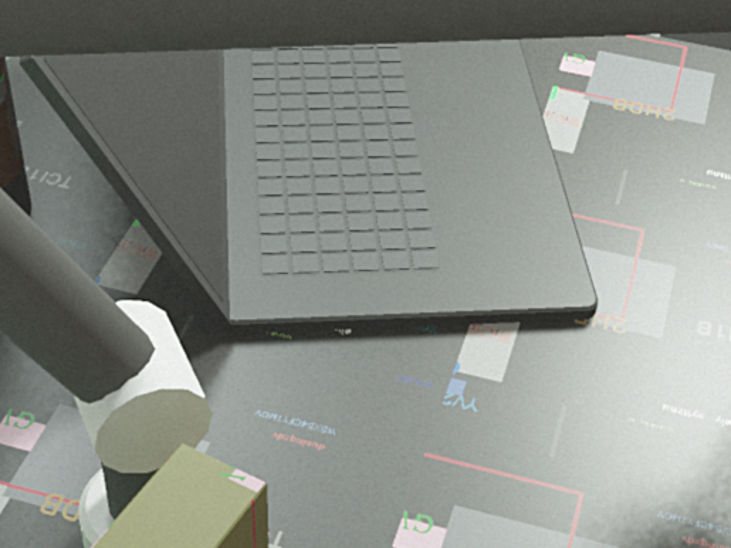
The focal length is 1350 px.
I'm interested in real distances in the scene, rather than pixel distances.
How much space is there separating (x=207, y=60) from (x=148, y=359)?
41.4 cm

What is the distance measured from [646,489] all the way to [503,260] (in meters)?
0.186

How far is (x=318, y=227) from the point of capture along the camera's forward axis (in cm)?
87.7

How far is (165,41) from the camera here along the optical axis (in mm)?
465

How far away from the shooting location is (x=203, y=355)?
0.807 metres

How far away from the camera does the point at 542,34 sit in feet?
1.677

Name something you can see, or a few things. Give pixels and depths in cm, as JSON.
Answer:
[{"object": "laptop", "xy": [337, 181], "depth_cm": 91.1}]

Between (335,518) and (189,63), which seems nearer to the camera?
(335,518)

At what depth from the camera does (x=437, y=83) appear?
100.0 cm

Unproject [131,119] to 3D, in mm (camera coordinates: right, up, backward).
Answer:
(-133, 87, -774)

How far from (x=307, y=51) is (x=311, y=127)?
93 mm

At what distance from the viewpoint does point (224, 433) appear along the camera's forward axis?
76.4cm

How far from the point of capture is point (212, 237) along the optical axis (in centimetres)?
83.5

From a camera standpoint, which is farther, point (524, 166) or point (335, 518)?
point (524, 166)

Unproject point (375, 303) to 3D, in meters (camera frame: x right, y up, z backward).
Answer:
(0.006, -0.018, -0.828)

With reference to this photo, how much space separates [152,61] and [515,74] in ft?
0.969

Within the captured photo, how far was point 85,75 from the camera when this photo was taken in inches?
28.79
